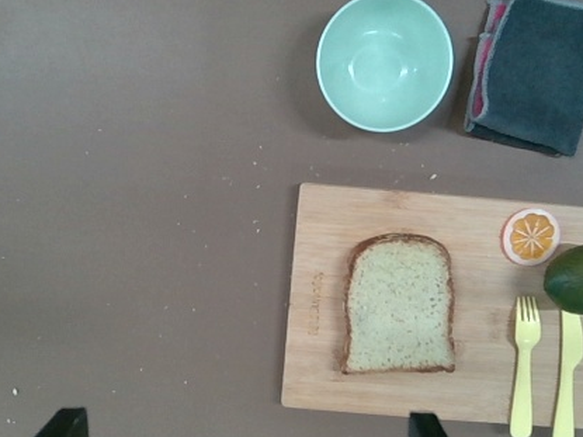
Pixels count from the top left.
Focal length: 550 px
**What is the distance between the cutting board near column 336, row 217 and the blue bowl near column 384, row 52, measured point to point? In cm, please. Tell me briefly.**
Approximately 16.3 centimetres.

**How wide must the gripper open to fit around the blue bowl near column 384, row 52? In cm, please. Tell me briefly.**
12.1 centimetres, roughly.

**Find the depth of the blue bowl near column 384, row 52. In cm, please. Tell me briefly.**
51.4 centimetres, roughly.

